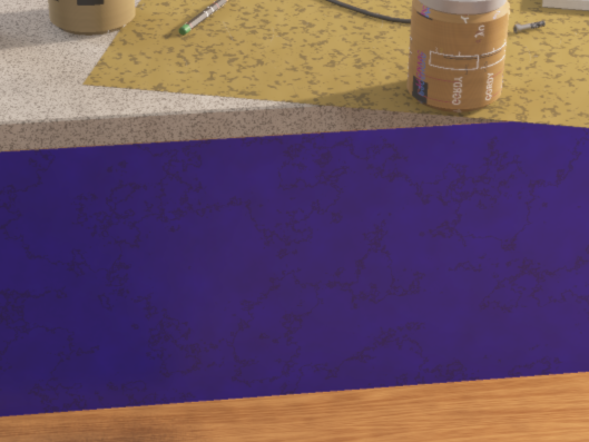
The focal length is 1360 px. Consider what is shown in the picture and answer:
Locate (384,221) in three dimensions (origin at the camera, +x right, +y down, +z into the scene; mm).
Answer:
(140, 0, 2120)

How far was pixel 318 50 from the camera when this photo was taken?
4.219ft

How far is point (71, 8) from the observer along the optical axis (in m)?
1.292

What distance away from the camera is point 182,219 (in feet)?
6.780

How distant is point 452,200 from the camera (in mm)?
2118

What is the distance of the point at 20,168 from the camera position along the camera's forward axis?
198.1 centimetres

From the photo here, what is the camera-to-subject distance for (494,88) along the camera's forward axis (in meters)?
1.178

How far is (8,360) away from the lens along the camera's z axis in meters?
2.158

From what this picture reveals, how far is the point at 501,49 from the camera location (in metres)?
1.163

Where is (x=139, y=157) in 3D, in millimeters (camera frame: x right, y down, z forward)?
(-228, -94, 2000)

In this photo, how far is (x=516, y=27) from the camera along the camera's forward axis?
1.318 m
